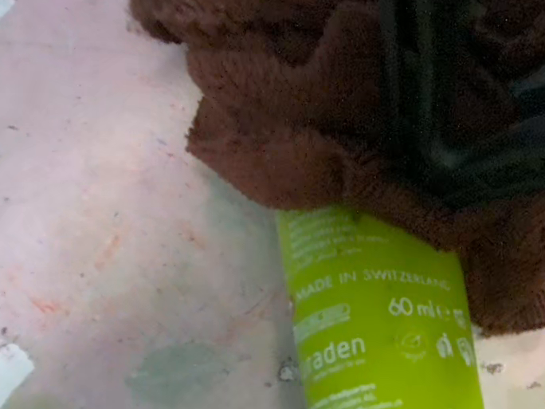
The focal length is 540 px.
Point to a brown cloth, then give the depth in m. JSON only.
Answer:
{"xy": [271, 16], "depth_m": 0.111}

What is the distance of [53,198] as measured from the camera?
14.6 centimetres

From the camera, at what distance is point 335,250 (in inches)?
3.72

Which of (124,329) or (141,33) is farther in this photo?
(141,33)

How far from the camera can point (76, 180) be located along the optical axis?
14.6 cm

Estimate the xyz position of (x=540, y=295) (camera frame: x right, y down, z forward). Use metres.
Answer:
(0.047, 0.014, 0.088)

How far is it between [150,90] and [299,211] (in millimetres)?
64

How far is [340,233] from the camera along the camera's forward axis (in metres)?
0.095

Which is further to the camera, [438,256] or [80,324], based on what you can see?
[80,324]

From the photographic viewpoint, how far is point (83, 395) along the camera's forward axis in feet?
0.405

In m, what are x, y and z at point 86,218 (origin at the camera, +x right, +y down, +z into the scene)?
(-0.039, 0.005, 0.141)

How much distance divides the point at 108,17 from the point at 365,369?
114mm

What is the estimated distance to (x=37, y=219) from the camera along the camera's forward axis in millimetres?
145

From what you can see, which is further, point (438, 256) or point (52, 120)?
point (52, 120)

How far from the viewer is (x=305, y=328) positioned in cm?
9.5

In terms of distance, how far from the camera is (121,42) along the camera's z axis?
0.159 m

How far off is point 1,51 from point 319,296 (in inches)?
4.40

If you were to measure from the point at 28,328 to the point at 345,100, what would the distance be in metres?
0.084
